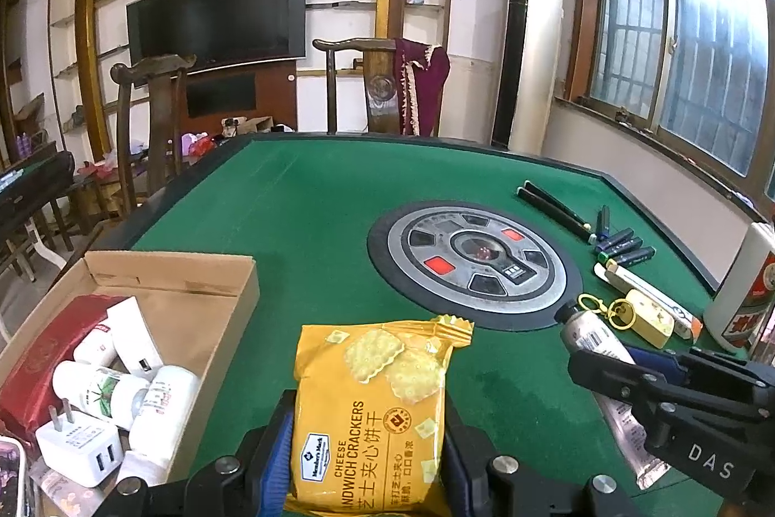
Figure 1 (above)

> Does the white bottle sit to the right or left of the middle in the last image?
left
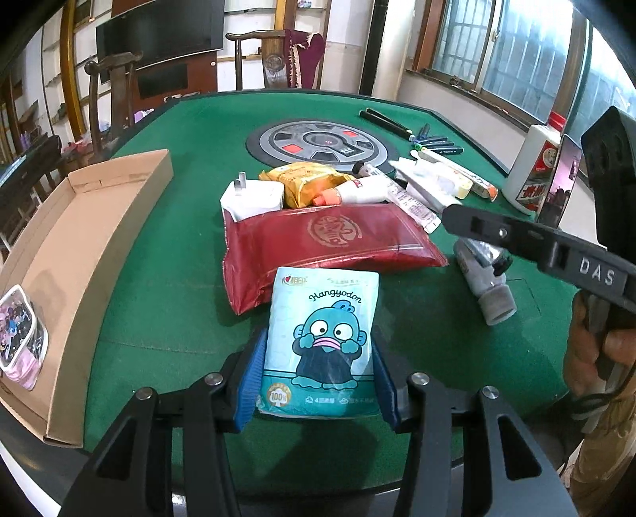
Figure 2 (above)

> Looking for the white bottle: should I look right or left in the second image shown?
right
